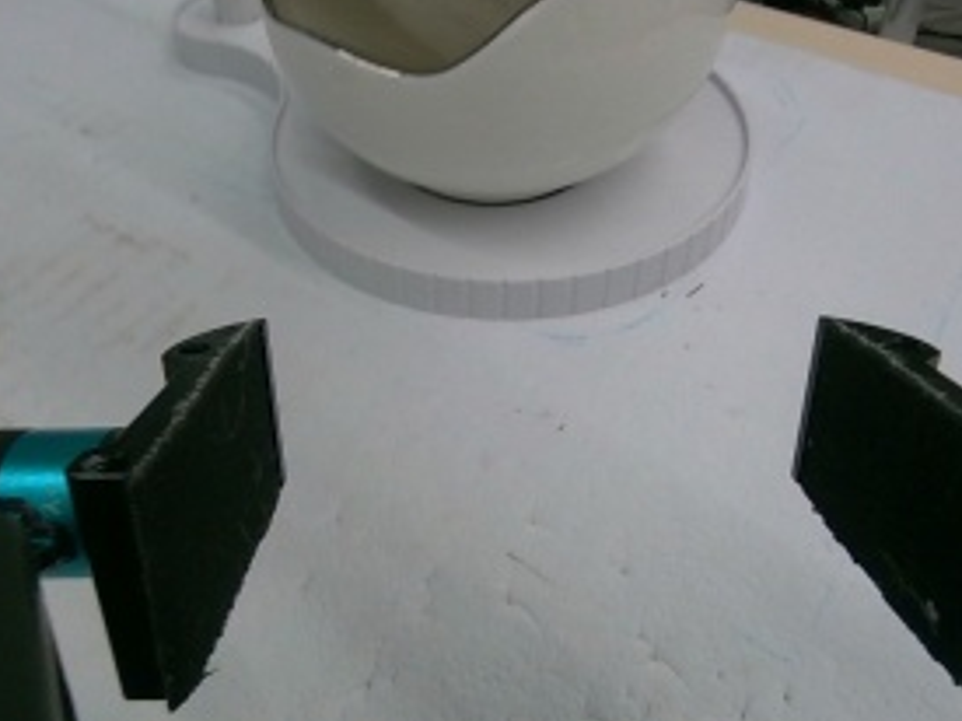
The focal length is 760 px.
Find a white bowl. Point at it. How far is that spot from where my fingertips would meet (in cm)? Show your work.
Where the fingertips would meet: at (538, 453), depth ≈ 11.2 cm
White bowl: at (491, 89), depth ≈ 18.2 cm
Forward = object depth − fingertip depth = 18.2 − 11.2 = 7.0 cm
Right of the fingertips ≈ -0.6 cm
Down from the fingertips ≈ -8.3 cm
Straight-line distance = √(forward² + right² + down²) = √(7.0² + (-0.6)² + (-8.3)²) = 10.9 cm
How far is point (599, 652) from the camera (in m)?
0.163
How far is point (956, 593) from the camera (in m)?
0.078
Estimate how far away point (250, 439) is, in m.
0.100
